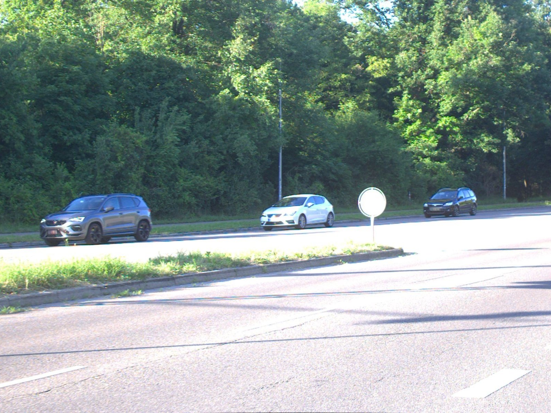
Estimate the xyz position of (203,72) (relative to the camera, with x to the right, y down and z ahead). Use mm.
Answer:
(-3659, -6737, 59633)

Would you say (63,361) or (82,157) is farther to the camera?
(82,157)

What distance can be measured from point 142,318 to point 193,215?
138 feet

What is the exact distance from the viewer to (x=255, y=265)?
20395 millimetres

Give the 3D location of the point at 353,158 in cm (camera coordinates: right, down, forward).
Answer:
(482, -297, 7268)

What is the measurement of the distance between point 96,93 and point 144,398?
1908 inches

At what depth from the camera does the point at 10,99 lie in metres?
50.5

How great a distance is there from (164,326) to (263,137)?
46.2 m

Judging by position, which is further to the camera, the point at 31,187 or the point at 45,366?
the point at 31,187

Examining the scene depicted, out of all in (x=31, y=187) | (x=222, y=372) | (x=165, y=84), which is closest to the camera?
(x=222, y=372)

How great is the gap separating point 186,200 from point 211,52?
10196mm

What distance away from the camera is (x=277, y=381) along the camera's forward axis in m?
9.30

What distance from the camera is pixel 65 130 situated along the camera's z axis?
52.9 meters

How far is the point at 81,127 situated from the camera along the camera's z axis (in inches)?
2116

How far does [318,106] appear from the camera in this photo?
7665 centimetres

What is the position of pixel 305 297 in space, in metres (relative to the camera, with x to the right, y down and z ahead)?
(0.42, 1.24, 16.22)

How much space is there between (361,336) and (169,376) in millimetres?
3147

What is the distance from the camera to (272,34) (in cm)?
6299

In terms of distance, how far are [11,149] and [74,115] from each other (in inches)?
126

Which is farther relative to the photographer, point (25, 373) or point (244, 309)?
point (244, 309)

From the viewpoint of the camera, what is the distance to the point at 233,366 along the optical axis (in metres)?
10.2

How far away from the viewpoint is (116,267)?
17.3 m

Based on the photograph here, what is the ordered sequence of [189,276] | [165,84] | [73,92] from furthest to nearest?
[165,84] → [73,92] → [189,276]
